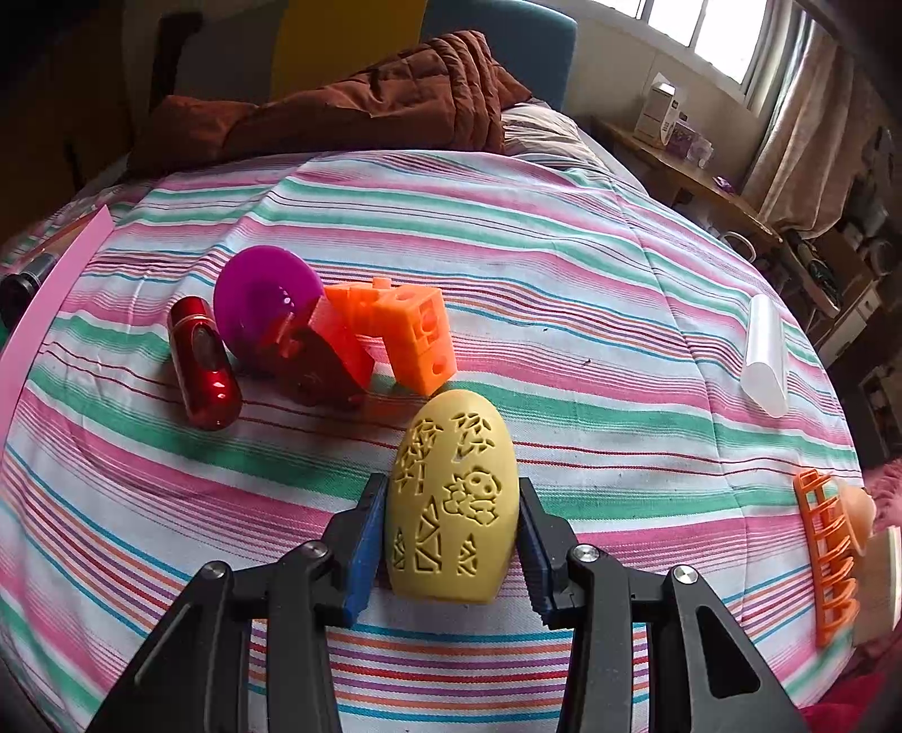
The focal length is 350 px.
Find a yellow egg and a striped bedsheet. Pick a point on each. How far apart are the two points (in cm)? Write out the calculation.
Yellow egg: pixel (454, 502), depth: about 9.4 cm
Striped bedsheet: pixel (564, 271), depth: about 21.3 cm
Gap in the image plane: about 13.5 cm
Depth gap = 21.3 - 9.4 = 11.9 cm
Distance = sqrt(gap in the image plane^2 + depth gap^2) = sqrt(13.5^2 + 11.9^2) = 18.0 cm
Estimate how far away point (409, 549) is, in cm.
9.2
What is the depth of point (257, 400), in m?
0.130
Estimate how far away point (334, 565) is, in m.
0.073
